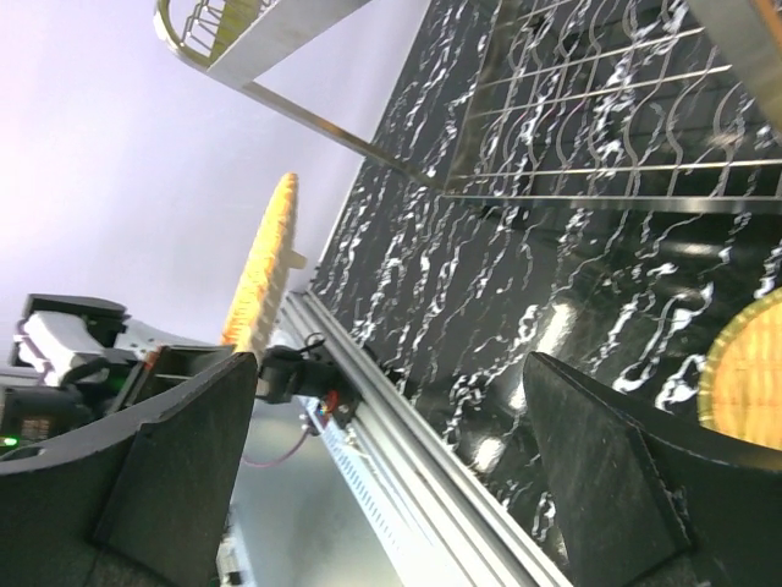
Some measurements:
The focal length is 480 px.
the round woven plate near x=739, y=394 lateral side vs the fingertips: right
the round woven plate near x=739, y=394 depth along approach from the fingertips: 0.09 m
